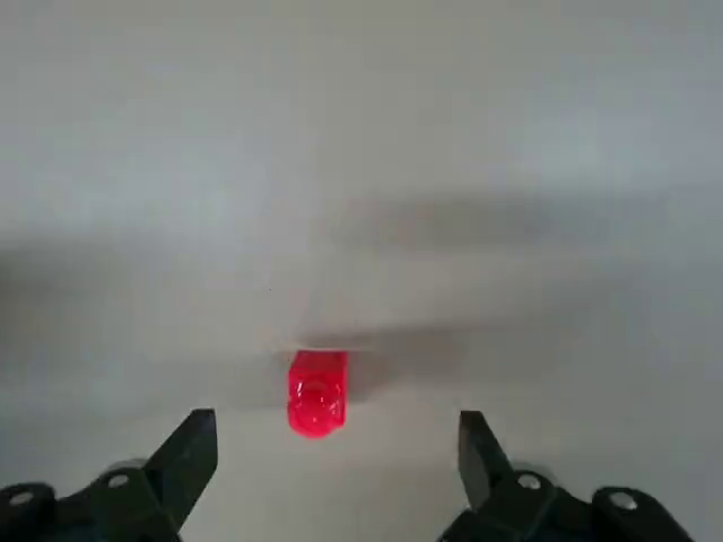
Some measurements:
[request] Could you tell me how far to the left or right the loose red block @ column 319, row 391 is from the fingers?
[reply] 0.016 m to the left
[request] Suppose you drive the end effector forward by 0.12 m. Would you still come up short of the loose red block @ column 319, row 391? (yes/no)
[reply] No
